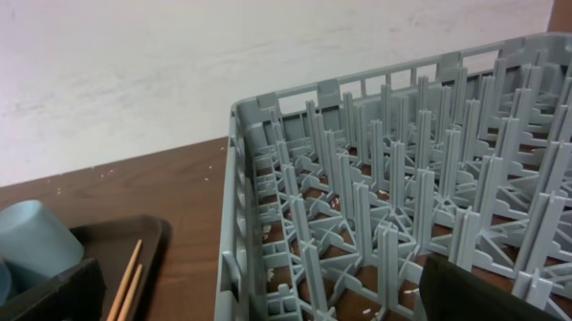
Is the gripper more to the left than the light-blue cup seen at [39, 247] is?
Nope
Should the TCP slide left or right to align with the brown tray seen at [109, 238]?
Left
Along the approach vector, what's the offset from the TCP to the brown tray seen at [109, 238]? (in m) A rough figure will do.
0.26 metres
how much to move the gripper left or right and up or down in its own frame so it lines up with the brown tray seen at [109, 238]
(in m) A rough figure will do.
Left: 0.20 metres; down: 0.18 metres
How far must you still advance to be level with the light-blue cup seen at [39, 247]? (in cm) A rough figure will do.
20 centimetres
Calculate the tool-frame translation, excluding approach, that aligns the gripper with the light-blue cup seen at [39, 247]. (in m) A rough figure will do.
Left: 0.25 metres; down: 0.15 metres
